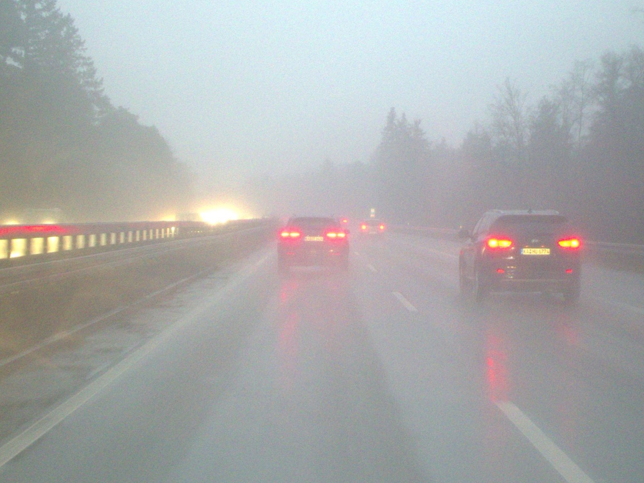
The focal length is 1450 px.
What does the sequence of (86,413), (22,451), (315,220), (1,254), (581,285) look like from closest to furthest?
(22,451) < (86,413) < (1,254) < (581,285) < (315,220)

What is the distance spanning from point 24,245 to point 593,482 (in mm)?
12878

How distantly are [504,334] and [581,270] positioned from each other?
1.66m

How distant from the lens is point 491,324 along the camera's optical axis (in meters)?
24.3

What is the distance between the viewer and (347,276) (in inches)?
1439

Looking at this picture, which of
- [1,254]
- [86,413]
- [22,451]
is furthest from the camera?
[1,254]

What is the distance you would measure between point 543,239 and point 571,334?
5.41 feet

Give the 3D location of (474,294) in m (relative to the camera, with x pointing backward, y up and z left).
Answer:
(-24.54, -0.89, -2.59)

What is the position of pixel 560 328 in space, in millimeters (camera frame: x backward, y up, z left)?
(-24271, -1458, -4001)

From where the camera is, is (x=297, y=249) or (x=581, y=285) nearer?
(x=581, y=285)

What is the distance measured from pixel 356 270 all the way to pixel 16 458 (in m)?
27.3

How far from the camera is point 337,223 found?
36.5 metres

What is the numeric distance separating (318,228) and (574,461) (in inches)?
1080

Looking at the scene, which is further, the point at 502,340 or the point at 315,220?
the point at 315,220

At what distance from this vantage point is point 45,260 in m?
21.3

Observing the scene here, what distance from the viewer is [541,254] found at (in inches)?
957

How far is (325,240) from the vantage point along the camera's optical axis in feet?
120

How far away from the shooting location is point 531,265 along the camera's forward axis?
2433cm

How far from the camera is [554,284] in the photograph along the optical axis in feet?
80.0

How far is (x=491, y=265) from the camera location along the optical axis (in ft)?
79.9

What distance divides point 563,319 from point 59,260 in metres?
8.39

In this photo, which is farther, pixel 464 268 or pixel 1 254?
pixel 464 268

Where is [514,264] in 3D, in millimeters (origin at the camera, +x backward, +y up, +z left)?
(-24380, -381, -3234)
